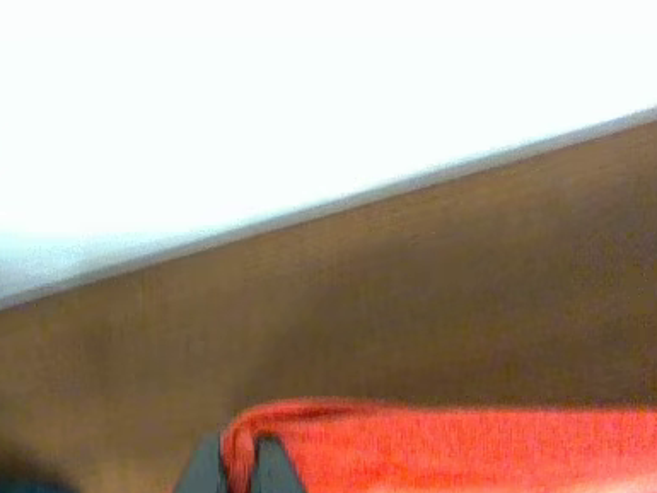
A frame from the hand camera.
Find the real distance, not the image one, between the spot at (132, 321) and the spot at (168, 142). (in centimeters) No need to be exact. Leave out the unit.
13
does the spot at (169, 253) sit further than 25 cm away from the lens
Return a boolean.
true
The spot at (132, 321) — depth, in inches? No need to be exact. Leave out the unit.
12
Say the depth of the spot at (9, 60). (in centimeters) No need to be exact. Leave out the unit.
16
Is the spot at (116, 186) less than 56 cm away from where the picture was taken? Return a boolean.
true
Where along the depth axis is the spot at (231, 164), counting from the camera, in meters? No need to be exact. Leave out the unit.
0.26
